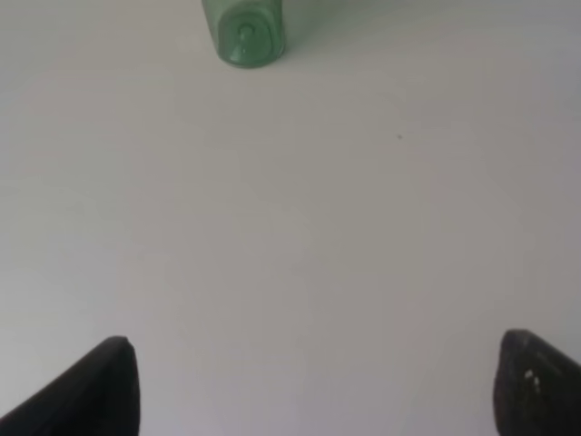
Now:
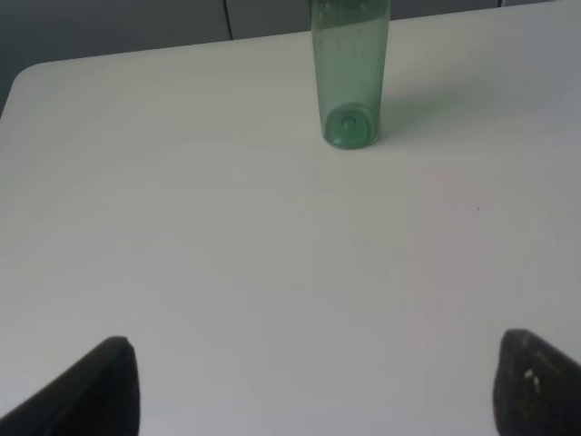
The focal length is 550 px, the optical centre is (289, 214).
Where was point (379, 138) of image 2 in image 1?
[285, 49]
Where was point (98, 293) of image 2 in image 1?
out of view
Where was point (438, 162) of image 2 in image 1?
[354, 78]
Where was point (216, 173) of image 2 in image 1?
[90, 115]
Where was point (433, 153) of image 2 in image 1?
[348, 67]
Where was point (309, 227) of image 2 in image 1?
[211, 180]
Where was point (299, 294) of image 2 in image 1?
[207, 268]
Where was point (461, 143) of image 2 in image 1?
[380, 49]
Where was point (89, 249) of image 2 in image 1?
out of view
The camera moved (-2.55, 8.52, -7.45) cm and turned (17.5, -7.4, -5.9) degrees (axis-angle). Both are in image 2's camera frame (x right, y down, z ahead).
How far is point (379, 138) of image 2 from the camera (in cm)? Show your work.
In image 1: (285, 49)
Lens distortion: small
Without the rotation = (285, 49) rotated by (-17.5, 7.4, 5.9) degrees = (363, 225)
Disparity in y = 225 − 138 = 87 px
Pixels from centre = 225 − 214 = 11 px
Depth = (focal length × move down − pixels from centre × move ahead) / disparity = (550 × 8.52 − 11 × (-7.45)) / 87 = (4686 − (-81.95)) / 87 = 4767.95 / 87 = 54.8 cm
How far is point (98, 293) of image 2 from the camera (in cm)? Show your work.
In image 1: out of view, so can't triangulate
Estimated depth ≈ 44.8 cm
